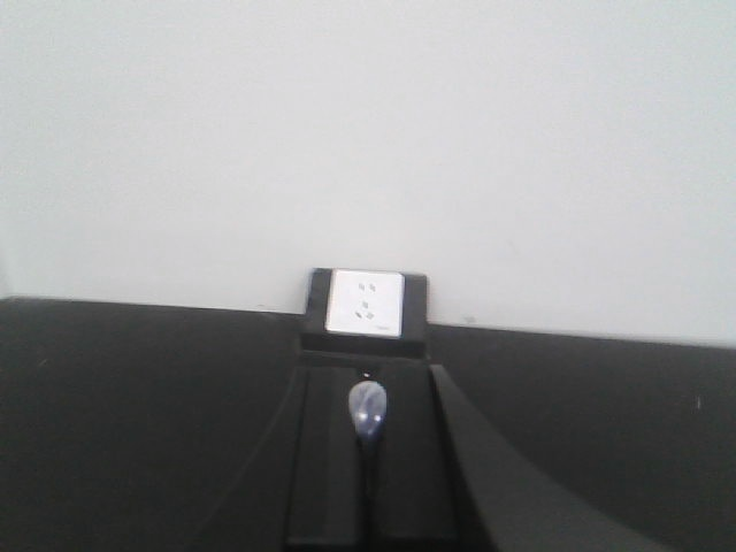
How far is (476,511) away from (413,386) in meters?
0.039

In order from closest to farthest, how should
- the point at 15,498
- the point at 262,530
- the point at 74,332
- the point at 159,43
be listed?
the point at 262,530 → the point at 15,498 → the point at 159,43 → the point at 74,332

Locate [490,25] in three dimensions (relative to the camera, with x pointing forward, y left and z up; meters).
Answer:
(0.604, -0.131, 0.246)

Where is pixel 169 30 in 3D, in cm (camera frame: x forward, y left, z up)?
(64.1, 22.1, 25.6)

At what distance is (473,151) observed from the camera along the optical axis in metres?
0.654

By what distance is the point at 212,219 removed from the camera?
722 mm

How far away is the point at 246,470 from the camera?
0.087 meters

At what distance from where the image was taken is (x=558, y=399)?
2.003 ft

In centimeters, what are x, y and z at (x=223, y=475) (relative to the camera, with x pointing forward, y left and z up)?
(48.8, 12.2, -18.7)

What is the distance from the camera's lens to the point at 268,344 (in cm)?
69.6

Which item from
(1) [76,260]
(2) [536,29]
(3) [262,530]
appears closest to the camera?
(3) [262,530]

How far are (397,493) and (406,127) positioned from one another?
1.968ft

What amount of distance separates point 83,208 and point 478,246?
50.7cm

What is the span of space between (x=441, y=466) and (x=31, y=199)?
0.794 meters

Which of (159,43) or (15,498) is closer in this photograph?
(15,498)

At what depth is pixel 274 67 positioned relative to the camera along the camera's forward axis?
0.644 meters

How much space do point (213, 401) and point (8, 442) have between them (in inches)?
7.09

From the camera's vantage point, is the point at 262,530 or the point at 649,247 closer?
the point at 262,530

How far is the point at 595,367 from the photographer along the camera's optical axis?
2.215ft

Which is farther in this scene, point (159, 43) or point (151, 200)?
point (151, 200)

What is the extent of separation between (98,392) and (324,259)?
11.65 inches

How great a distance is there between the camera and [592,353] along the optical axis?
27.80 inches

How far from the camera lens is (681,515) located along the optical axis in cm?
46.7
